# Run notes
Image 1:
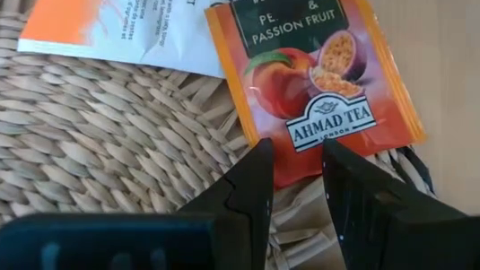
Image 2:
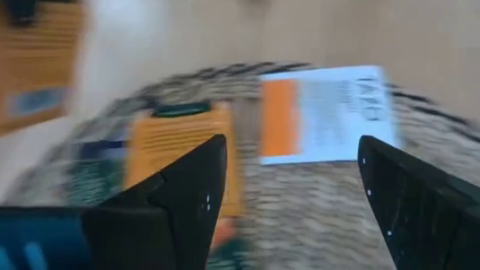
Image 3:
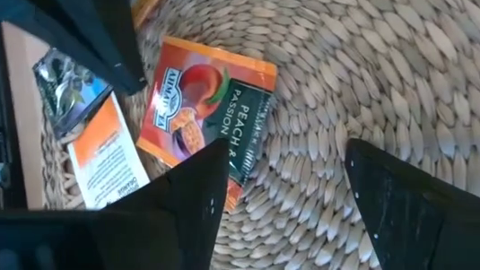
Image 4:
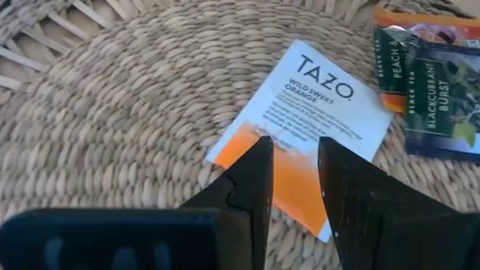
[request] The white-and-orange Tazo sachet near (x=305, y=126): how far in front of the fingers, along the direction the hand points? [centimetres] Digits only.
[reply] 3.6
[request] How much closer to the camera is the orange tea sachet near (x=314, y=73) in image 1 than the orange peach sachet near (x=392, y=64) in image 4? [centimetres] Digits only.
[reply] 4.7
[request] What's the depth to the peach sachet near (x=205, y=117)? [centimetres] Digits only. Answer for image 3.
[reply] 13.5
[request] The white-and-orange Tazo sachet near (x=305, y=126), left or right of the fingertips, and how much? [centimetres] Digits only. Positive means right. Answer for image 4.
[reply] 1.0
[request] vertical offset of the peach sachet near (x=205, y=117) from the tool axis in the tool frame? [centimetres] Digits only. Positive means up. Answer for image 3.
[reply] 0.3
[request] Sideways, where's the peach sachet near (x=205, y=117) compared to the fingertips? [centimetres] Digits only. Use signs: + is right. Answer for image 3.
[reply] -3.7
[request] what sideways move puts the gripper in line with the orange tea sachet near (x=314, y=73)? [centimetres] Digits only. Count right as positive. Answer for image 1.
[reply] 0.9
